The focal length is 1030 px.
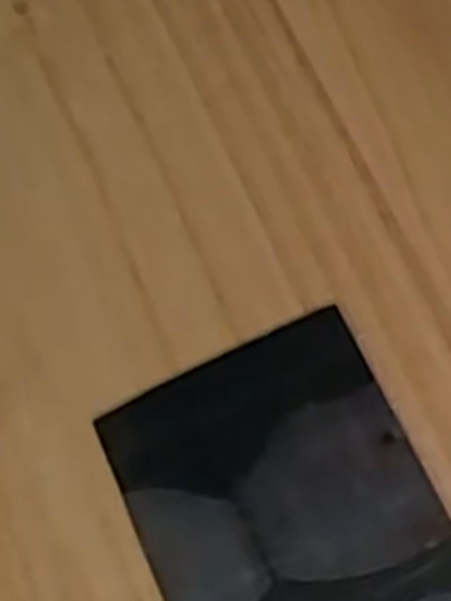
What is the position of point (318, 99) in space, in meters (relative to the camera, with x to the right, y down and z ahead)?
(0.022, -0.048, 0.244)

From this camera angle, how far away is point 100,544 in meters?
0.226

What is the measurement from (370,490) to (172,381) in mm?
49

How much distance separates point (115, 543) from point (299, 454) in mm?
43

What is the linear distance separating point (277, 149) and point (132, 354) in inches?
2.28

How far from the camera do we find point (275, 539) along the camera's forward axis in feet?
0.749

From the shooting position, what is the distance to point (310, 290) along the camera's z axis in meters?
0.236

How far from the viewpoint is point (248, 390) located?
0.763ft

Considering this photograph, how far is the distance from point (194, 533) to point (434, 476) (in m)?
0.053

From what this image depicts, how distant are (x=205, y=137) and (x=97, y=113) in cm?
2.7

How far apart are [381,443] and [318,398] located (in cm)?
1.7

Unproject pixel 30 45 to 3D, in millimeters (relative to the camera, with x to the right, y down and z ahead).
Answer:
(-47, -62, 245)

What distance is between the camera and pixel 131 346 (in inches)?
9.20

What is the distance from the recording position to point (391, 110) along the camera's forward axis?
243 millimetres

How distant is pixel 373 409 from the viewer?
0.761 ft

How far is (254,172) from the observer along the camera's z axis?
0.239 metres

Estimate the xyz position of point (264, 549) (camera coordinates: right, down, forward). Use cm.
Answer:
(0.8, 5.2, 22.8)

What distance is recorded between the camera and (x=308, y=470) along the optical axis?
23.0 cm
